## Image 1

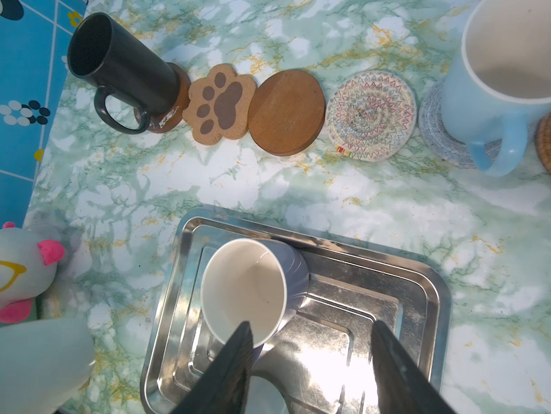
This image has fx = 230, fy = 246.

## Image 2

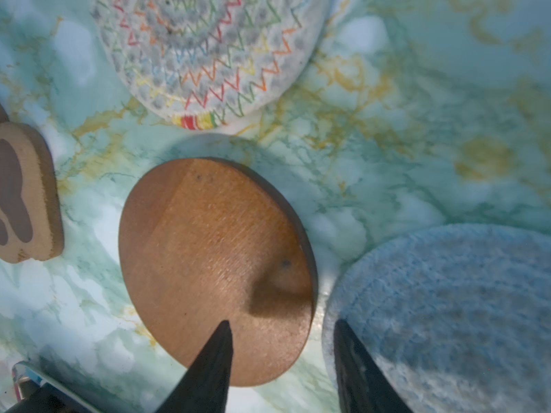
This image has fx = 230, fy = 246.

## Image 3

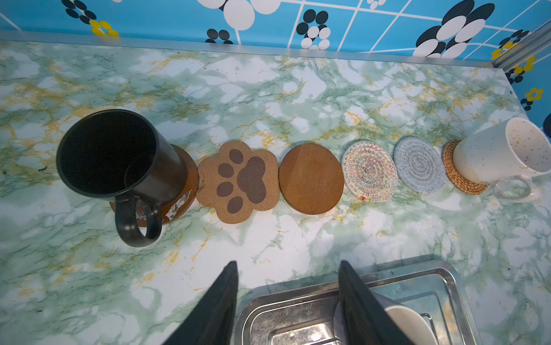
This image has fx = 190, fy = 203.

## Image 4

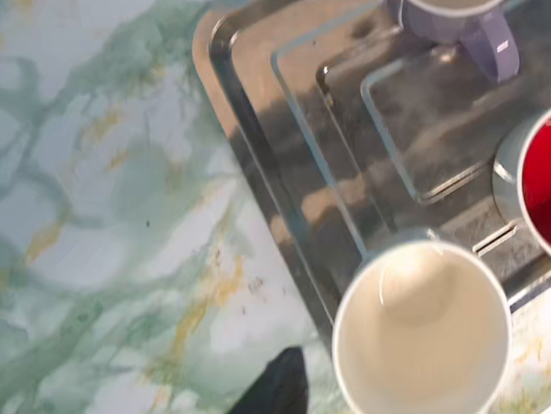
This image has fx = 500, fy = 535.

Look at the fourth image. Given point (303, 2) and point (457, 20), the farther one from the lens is point (303, 2).
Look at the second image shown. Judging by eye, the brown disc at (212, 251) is 10.4 cm from the camera.
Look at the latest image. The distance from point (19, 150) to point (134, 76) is 7.7 cm.
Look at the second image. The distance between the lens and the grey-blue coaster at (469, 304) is 7.9 cm.
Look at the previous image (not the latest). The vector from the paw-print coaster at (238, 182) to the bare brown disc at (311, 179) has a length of 11.6 cm.
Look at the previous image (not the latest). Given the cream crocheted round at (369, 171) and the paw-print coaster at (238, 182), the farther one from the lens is the cream crocheted round.
